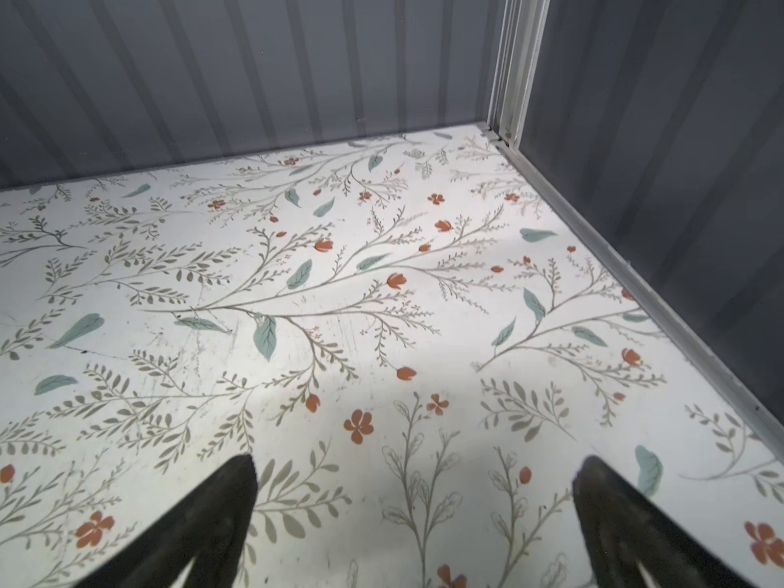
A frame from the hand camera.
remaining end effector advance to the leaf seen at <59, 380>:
9.6 centimeters.
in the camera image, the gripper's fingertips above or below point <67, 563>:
Above.
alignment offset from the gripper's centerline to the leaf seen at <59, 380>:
Left 21.6 centimeters, then down 5.2 centimeters.
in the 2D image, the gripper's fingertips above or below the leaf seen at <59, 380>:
Below.
